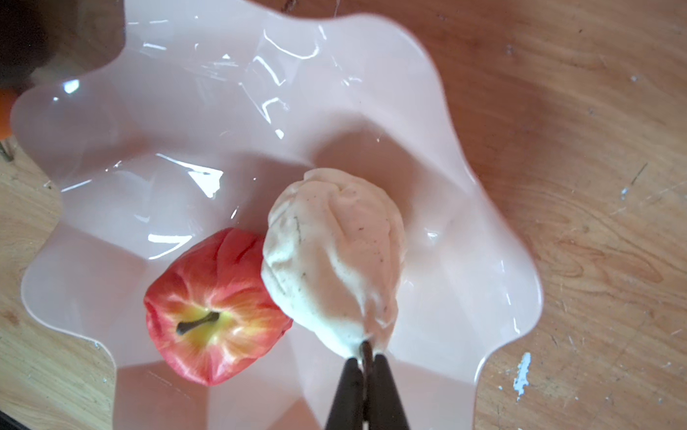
What's the camera's distance to pixel (231, 78), in mm? Reply in plain English. Answer: Roughly 164 mm.
How far into the scene is pixel (66, 287), counting from the camera, in mm? Reply in plain English. Answer: Approximately 203 mm.
Need the closer of pixel (167, 408) and pixel (326, 187) to the camera. Reply in plain English. Answer: Pixel (326, 187) sits closer.
Need depth of pixel (170, 232) from the camera. Use mm. Reply in plain English. Answer: 220 mm, roughly.
